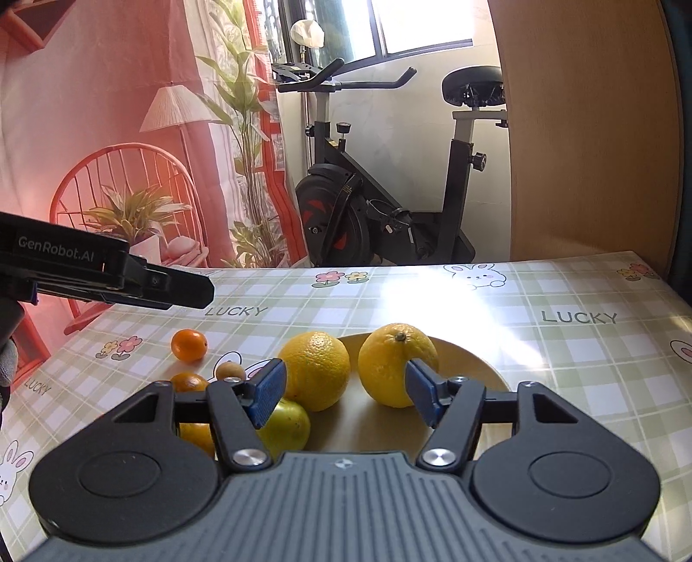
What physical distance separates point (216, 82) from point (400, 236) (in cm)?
76.0

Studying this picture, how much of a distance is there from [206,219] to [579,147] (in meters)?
0.845

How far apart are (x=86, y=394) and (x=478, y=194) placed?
1.254 metres

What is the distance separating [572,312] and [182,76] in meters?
0.961

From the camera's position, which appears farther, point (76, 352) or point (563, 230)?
point (563, 230)

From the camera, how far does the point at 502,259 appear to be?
116.1cm

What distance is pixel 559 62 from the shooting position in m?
0.306

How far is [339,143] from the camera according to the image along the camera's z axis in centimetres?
108.2

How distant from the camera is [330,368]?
0.699 ft

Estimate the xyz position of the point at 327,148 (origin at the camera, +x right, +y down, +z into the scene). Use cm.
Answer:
(-4.6, -50.1, 111.8)

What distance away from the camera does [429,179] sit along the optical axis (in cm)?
121.2

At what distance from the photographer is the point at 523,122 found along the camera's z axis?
40.1cm

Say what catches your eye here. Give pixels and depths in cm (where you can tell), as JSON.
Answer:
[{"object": "greenish fruit", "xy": [287, 426], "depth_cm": 17.9}, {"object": "yellow bowl", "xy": [475, 367], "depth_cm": 21.0}, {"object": "little brown fruit", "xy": [229, 370]}, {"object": "checked table", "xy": [562, 359], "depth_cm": 22.3}]

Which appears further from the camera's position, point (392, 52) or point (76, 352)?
point (392, 52)

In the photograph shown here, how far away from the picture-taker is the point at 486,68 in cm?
56.0

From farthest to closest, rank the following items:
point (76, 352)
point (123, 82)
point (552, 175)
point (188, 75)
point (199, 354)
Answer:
point (188, 75), point (123, 82), point (552, 175), point (76, 352), point (199, 354)

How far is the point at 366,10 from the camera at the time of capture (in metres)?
1.099

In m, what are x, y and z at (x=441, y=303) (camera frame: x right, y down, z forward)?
(0.110, 0.020, 0.339)
